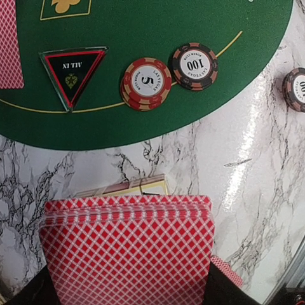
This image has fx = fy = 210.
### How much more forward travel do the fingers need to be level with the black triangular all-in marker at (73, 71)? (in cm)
13.6 cm.

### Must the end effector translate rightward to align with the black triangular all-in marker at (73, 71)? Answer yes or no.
No.

